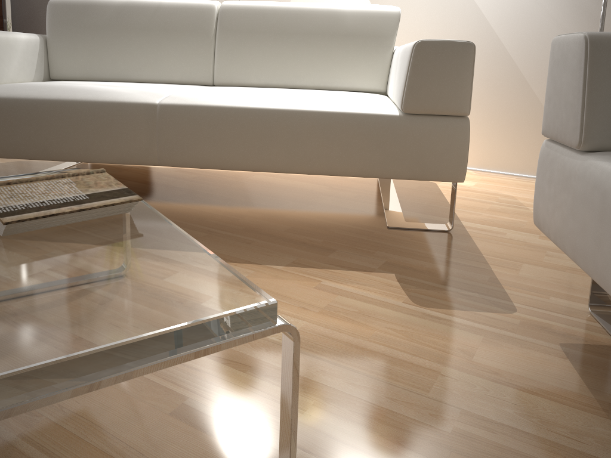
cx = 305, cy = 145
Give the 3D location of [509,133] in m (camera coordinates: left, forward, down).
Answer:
(-0.96, 2.47, -0.06)

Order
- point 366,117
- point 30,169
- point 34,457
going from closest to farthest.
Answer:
1. point 34,457
2. point 366,117
3. point 30,169

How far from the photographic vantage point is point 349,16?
2051 mm

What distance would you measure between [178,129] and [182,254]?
0.84 m

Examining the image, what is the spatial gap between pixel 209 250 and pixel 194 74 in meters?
1.46

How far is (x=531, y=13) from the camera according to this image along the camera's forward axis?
2361mm

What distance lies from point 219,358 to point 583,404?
59cm

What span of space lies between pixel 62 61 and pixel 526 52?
2.02 meters

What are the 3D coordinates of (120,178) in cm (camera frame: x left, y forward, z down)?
(77, 217, 14)

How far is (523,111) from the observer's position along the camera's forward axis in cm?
243

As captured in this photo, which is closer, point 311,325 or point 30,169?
point 311,325

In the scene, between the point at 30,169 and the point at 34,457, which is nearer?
the point at 34,457

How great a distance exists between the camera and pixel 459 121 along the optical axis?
143 centimetres

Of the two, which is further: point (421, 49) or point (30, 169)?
point (30, 169)

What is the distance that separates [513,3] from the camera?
2393 millimetres

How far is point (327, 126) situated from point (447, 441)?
0.88 m

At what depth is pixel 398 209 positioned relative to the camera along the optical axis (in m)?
1.83

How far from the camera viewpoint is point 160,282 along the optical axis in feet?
2.02

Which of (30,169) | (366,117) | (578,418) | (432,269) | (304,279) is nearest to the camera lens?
(578,418)

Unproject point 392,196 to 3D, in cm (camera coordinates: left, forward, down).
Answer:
(-33, 200, 20)

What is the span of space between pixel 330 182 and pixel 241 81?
0.57 meters

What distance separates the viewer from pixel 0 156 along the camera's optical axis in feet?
5.16

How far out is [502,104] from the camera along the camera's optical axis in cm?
247
